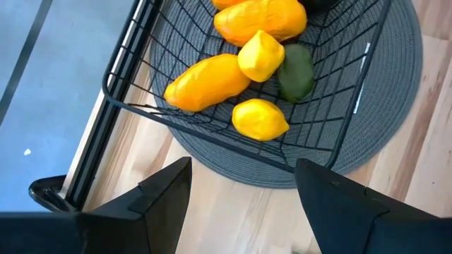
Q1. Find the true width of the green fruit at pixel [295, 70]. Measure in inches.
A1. Roughly 1.6 inches.

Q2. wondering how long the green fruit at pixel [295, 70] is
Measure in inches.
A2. Roughly 2.7 inches.

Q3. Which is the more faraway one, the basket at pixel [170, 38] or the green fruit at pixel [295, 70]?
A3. The basket.

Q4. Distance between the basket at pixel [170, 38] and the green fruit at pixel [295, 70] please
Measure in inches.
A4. Roughly 7.6 inches.

